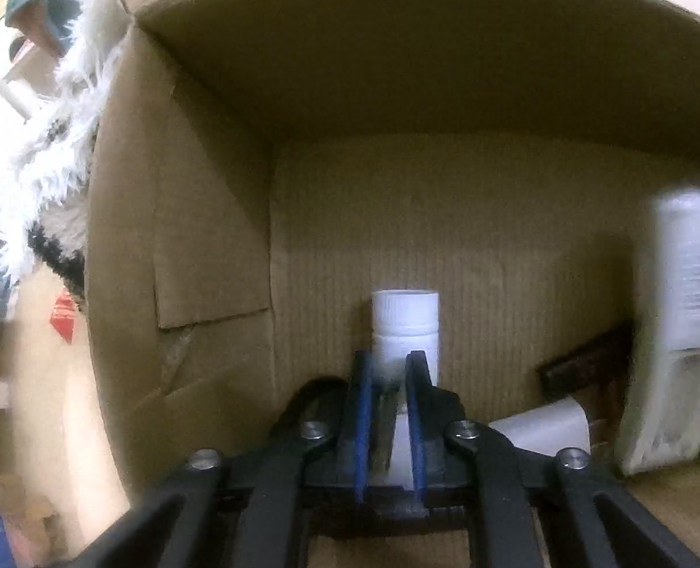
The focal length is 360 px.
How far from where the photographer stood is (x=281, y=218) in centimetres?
16.1

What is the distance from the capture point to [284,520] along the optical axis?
5.1 centimetres

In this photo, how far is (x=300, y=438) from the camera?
7.7 cm

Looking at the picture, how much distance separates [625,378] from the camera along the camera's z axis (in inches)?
5.06

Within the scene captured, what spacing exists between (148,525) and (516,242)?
16.3 cm

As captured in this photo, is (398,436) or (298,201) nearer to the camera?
(398,436)

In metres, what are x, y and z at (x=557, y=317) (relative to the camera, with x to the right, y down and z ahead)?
(0.093, 0.016, 0.141)

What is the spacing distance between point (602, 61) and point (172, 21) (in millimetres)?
124

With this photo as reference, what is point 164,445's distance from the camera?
89 millimetres

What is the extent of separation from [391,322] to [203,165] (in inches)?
3.44

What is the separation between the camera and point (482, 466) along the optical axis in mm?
63

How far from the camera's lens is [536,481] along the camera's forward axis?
0.199 feet

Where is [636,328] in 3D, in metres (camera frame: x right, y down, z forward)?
(0.134, 0.023, 0.127)

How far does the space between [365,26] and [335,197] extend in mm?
87

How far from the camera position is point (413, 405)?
0.092m

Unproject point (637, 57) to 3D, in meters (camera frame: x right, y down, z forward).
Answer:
(0.084, -0.068, 0.063)

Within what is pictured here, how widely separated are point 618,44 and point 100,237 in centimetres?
14.6

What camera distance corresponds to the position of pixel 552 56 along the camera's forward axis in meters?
0.076

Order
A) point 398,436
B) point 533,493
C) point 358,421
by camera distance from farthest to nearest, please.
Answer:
point 398,436, point 358,421, point 533,493

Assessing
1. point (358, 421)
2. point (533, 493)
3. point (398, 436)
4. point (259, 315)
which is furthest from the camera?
point (259, 315)

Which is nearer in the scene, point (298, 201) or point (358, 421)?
point (358, 421)

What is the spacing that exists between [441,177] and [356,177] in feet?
0.125

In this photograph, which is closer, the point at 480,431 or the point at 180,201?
the point at 480,431
